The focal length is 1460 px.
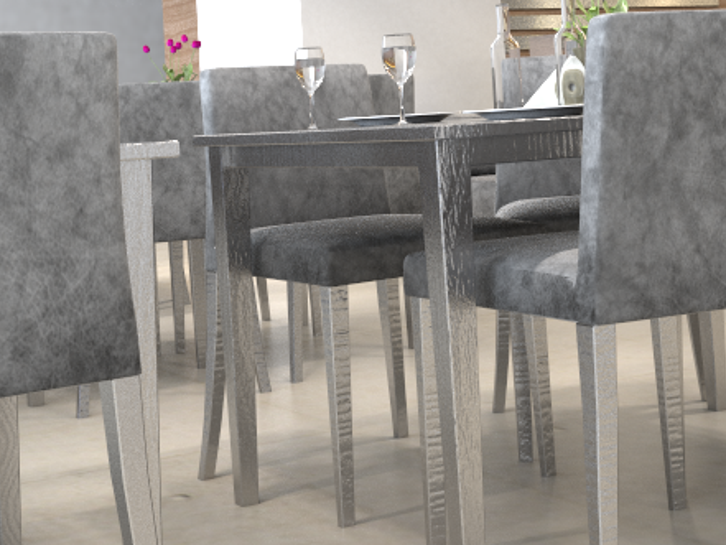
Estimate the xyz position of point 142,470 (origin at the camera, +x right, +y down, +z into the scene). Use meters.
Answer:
(-0.24, 0.21, 1.66)

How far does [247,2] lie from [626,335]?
13.8 feet

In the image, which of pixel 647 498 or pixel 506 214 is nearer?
pixel 647 498

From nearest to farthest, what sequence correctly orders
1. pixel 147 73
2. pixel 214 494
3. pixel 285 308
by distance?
pixel 214 494
pixel 285 308
pixel 147 73

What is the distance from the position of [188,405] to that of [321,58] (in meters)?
1.29

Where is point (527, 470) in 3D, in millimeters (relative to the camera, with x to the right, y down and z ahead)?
(296, 348, 2724)

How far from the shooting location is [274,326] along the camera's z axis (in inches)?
186

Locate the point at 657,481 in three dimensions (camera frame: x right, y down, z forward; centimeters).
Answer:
(50, 35, 260)

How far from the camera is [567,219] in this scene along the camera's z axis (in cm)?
273

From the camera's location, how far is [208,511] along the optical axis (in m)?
2.57

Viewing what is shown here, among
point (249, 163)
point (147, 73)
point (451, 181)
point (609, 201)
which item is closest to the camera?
point (609, 201)

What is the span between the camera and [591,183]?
180 cm

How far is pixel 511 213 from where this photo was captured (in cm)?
282

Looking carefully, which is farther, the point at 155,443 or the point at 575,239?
the point at 575,239

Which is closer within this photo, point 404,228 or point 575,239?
point 575,239

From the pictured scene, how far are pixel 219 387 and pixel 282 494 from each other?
24cm

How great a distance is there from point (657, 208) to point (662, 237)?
0.12 feet

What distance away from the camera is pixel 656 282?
1.84m

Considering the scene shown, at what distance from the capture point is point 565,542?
2278 mm

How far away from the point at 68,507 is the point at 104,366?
109 centimetres

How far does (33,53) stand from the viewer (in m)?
1.51

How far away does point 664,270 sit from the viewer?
1.84 metres

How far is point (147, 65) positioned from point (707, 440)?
9351 mm
